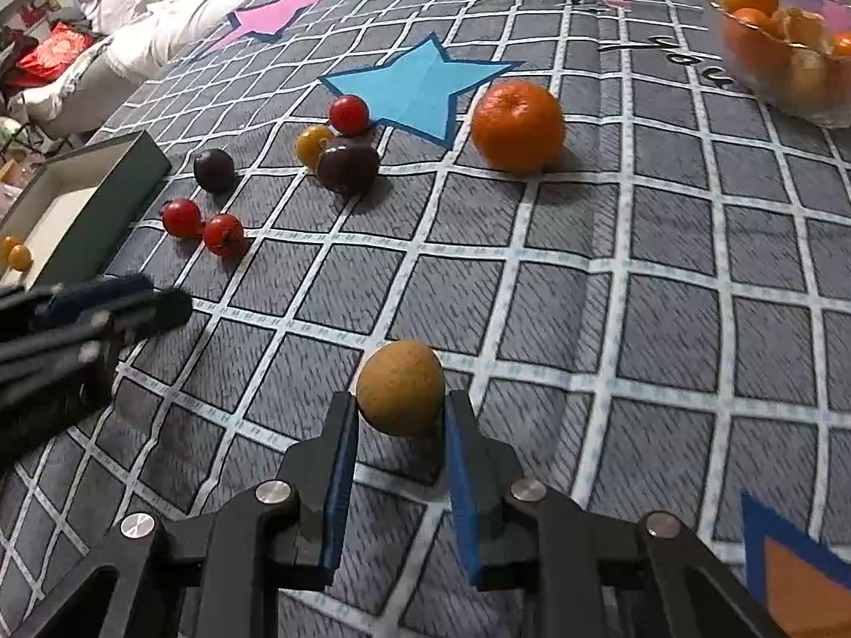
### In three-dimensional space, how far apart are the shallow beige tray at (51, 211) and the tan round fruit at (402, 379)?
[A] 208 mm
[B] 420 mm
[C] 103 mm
B

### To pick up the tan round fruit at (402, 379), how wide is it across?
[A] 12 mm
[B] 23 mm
B

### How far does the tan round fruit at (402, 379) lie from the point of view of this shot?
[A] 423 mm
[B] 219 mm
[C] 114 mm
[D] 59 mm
C

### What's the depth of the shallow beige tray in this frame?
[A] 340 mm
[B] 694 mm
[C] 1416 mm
A

